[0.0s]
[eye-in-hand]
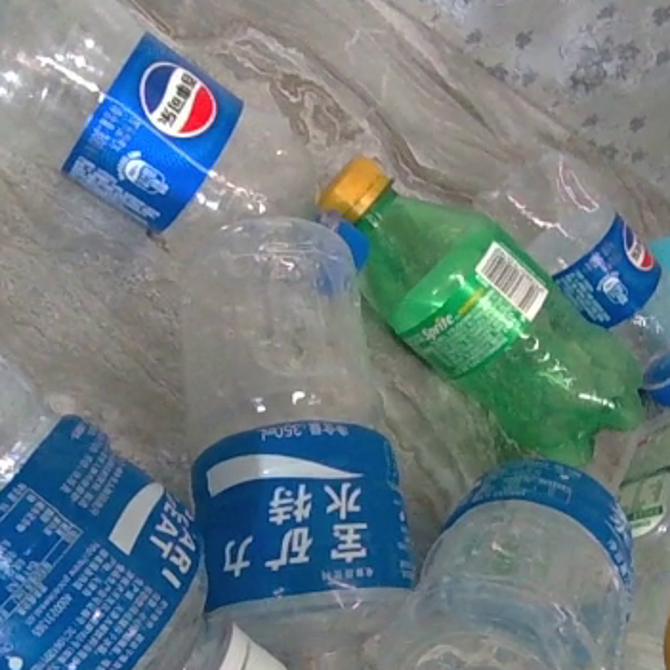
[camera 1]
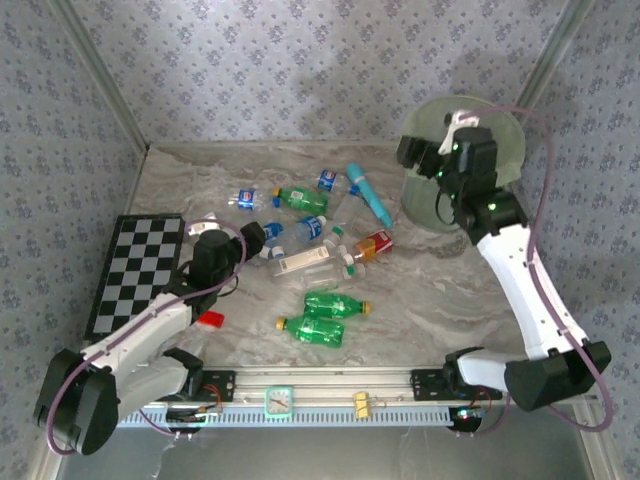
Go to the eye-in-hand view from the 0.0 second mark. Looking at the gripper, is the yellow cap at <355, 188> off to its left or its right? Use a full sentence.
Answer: To reach the yellow cap at <355, 188>, the hand has to go right.
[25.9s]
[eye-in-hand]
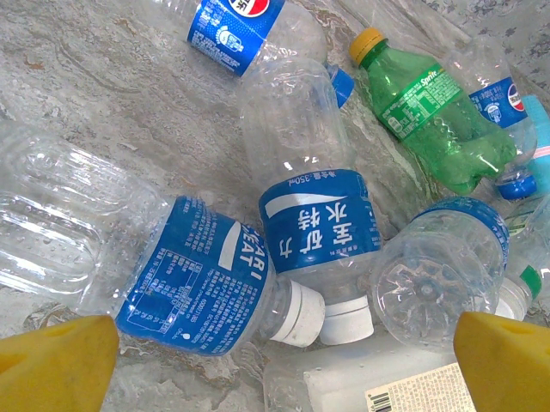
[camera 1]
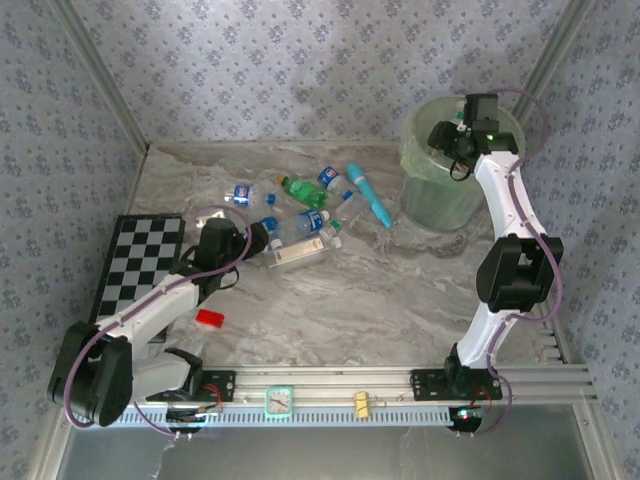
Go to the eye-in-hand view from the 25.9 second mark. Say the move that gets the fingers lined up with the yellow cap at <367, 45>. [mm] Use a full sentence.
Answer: For the TCP to aim directly at the yellow cap at <367, 45>, the required in-plane correction is 70 mm to the right and 72 mm up.
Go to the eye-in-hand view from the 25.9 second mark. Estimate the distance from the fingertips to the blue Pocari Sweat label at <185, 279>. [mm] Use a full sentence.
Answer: The straight-line distance between the gripper tips and the blue Pocari Sweat label at <185, 279> is 52 mm.
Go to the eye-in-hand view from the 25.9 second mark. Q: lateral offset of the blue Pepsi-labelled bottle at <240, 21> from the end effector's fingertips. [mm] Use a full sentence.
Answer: The lateral offset of the blue Pepsi-labelled bottle at <240, 21> from the gripper fingertips is 26 mm to the left.
